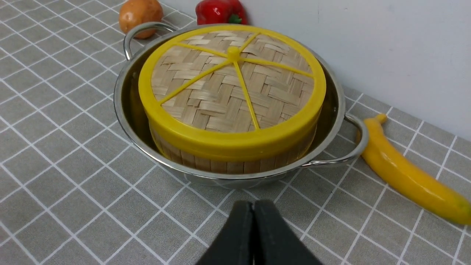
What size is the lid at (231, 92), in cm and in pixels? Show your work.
Real span ≈ 21.5 cm
Opposite edges: (139, 92), (325, 92)
Span in the image = 325 − 139 = 186 px
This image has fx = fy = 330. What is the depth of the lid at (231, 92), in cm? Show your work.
Distance from the camera = focal length × real span ÷ span in the image = 330 × 21.5 ÷ 186 = 38.1 cm
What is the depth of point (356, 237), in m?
0.384
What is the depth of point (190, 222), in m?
0.385
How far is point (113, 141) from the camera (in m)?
0.459
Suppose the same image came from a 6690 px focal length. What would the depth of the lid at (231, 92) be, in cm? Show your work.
Distance from the camera = focal length × real span ÷ span in the image = 6690 × 21.5 ÷ 186 = 773.3 cm
